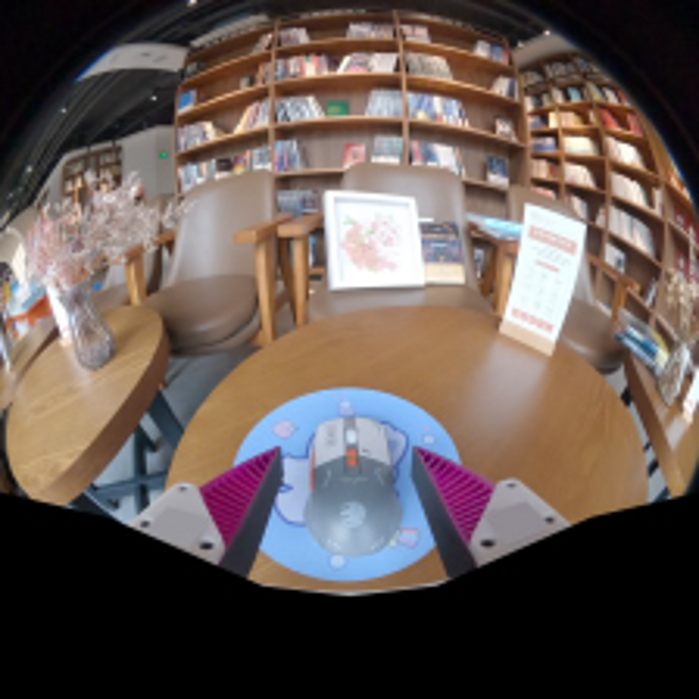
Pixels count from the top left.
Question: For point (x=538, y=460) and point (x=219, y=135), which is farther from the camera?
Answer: point (x=219, y=135)

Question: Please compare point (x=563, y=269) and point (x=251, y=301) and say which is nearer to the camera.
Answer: point (x=563, y=269)

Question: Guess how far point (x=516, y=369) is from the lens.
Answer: approx. 32.6 cm

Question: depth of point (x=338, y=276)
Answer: approx. 72.3 cm

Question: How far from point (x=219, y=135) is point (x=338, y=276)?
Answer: approx. 174.6 cm

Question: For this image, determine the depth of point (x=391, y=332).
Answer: approx. 40.2 cm

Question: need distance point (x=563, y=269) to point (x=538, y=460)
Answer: approx. 27.3 cm

